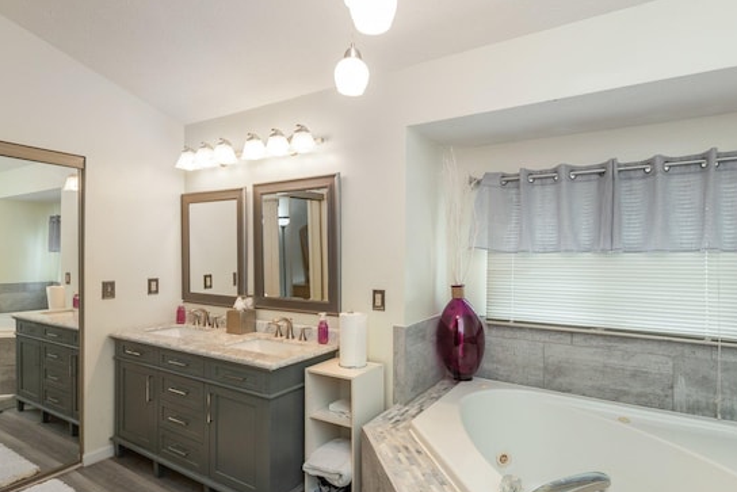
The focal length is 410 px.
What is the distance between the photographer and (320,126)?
258cm

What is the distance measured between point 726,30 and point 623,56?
0.33 metres

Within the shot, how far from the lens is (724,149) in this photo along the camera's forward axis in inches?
81.3

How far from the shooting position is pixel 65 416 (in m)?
2.58

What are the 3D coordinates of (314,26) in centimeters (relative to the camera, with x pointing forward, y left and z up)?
(201, 26, 107)

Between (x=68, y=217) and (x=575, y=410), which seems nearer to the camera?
(x=575, y=410)

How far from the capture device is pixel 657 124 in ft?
7.19

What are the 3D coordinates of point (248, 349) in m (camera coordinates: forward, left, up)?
(2.54, 0.75, -0.65)

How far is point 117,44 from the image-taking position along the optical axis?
7.78 feet

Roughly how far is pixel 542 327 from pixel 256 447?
5.81 feet

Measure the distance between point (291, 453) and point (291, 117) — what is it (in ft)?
6.71

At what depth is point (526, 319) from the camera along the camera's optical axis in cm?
256

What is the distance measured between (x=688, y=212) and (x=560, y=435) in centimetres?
135

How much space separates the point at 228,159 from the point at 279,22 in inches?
44.0

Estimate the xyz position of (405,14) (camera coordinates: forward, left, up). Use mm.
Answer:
(1861, -168, 1046)

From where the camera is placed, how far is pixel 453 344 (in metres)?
2.45

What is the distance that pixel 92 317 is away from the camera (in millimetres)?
2689

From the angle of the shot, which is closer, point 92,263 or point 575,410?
point 575,410

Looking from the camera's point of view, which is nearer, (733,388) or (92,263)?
(733,388)

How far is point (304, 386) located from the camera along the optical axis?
2222 millimetres

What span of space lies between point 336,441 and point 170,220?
6.90 ft
